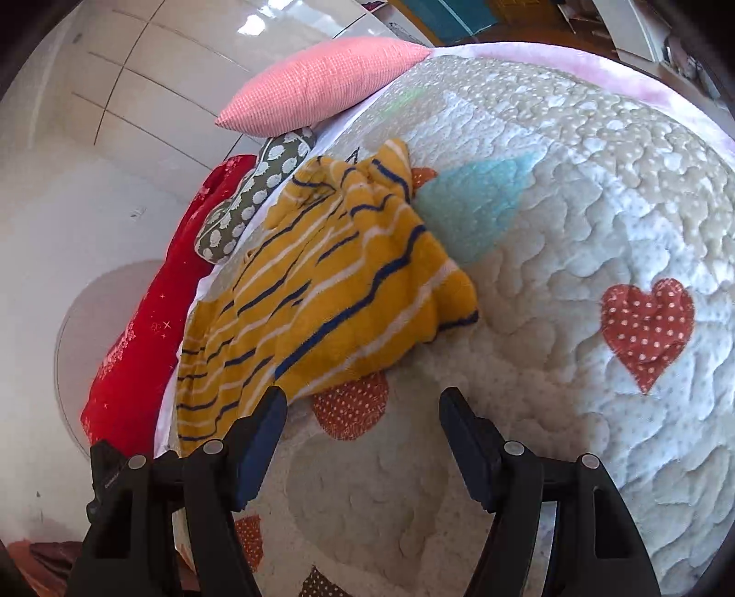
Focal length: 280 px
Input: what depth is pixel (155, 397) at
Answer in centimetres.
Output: 67.6
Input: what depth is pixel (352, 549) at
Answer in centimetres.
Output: 11.2
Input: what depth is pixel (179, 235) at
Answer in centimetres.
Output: 116.6
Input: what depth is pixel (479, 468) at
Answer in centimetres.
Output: 6.1
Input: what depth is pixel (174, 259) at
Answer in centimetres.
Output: 75.0
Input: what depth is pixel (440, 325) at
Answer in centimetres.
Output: 13.0
